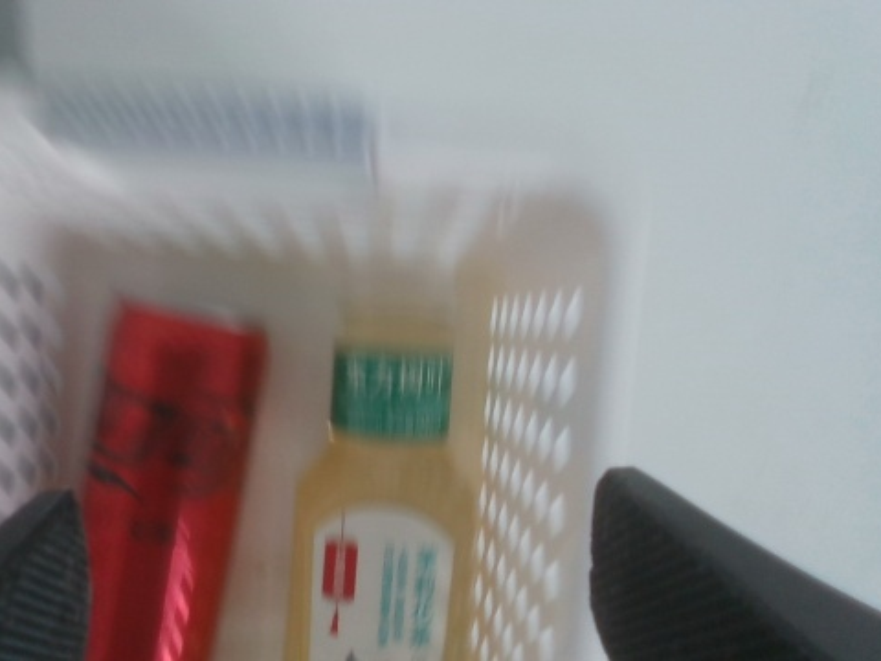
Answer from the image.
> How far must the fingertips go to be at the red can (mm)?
155 mm.
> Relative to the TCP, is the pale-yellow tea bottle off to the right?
Yes.
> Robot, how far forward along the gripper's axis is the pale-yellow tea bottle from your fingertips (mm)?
109 mm.
